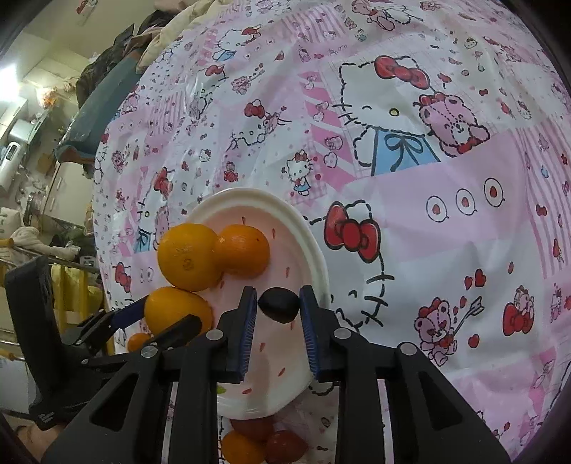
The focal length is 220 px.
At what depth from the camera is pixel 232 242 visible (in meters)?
0.16

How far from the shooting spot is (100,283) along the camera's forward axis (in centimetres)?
152.8

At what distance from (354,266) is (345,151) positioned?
0.09 m

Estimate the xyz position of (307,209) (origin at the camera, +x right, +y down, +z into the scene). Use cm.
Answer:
(2.3, -2.1, 16.2)

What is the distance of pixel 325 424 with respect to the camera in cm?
11.2

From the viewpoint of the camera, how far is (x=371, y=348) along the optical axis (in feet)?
0.23

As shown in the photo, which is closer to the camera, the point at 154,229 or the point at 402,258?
the point at 402,258

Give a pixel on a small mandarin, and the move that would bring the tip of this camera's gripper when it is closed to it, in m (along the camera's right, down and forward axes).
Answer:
[137,341], offset (-0.177, 0.095, 0.088)

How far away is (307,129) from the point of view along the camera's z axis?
0.18m

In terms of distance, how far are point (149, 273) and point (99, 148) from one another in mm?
352

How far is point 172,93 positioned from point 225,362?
0.48 metres

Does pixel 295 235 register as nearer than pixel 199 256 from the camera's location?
Yes

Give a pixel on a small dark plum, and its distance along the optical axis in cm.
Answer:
[280, 306], 11.5 cm

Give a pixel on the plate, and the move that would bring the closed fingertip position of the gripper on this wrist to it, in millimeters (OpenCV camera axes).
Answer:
[250,196], offset (-23, -70, 48)

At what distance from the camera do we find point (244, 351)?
0.241ft

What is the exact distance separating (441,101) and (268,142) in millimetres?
163

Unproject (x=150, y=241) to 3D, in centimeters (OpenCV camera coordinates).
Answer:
(-17.1, 0.5, 26.4)

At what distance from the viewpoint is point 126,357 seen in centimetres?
6.0

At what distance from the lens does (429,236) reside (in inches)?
4.20

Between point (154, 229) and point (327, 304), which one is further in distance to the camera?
point (154, 229)

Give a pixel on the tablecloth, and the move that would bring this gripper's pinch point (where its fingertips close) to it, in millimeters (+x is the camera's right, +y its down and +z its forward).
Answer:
[464, 214], offset (111, -50, -33)
